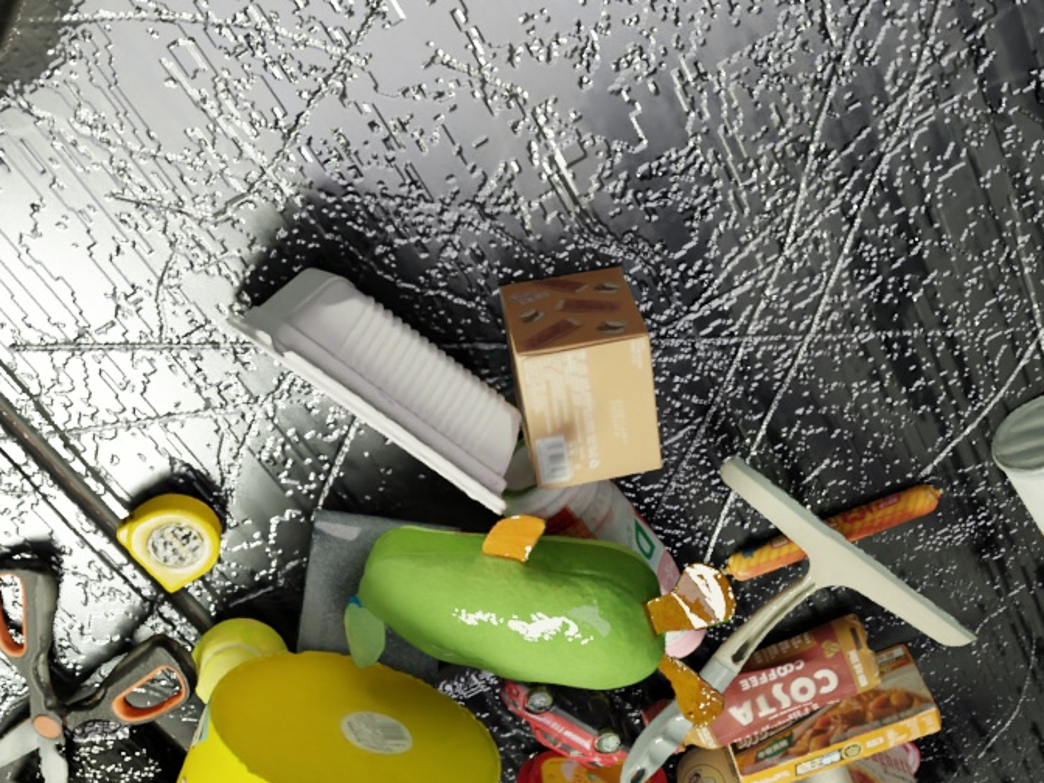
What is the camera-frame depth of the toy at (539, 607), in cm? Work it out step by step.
Edges: (368, 552), (733, 614)
Real size parallel to the image plane: about 22.9 cm
Apparent size = sqrt((733 - 368)^2 + (614 - 552)^2) = 370 px
Focal length: about 1430 px
Depth = focal length * real size / apparent size = 1430 * 22.9 / 370 = 88.5 cm
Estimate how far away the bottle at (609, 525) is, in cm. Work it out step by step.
Edges: (509, 468), (705, 634)
Real size parallel to the image plane: about 17.2 cm
Apparent size = sqrt((705 - 509)^2 + (634 - 468)^2) = 257 px
Depth = focal length * real size / apparent size = 1430 * 17.2 / 257 = 95.7 cm
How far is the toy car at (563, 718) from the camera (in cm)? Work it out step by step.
Edges: (501, 682), (624, 757)
Real size parallel to the image plane: about 10.5 cm
Apparent size = sqrt((624 - 501)^2 + (757 - 682)^2) = 144 px
Depth = focal length * real size / apparent size = 1430 * 10.5 / 144 = 104.3 cm
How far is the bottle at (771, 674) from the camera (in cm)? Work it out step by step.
Edges: (686, 737), (874, 655)
Real size parallel to the image plane: about 15.2 cm
Apparent size = sqrt((874 - 686)^2 + (737 - 655)^2) = 205 px
Depth = focal length * real size / apparent size = 1430 * 15.2 / 205 = 106.0 cm
